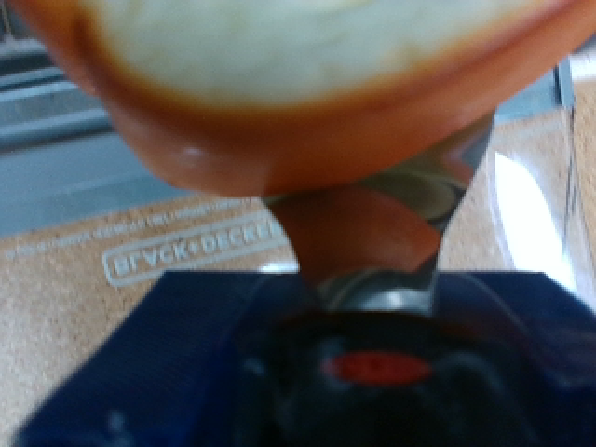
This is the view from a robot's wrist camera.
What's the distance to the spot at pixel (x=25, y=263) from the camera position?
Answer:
Around 22.9 centimeters
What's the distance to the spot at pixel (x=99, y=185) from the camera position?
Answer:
Around 17.2 centimeters
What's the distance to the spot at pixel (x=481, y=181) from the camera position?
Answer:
Around 27.6 centimeters
